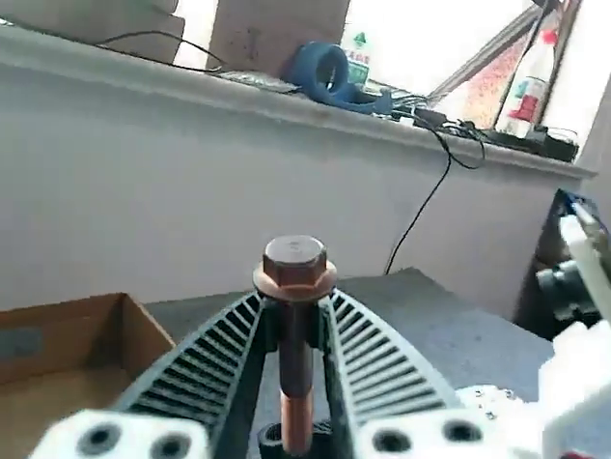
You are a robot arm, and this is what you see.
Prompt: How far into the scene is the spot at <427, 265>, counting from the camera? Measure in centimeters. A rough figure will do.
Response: 80 centimeters.

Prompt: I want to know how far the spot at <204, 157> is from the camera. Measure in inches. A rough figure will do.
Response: About 19 inches from the camera.

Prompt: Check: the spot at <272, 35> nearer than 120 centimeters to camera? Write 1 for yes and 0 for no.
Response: 1

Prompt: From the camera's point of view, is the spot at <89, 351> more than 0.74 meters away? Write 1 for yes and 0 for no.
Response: 0

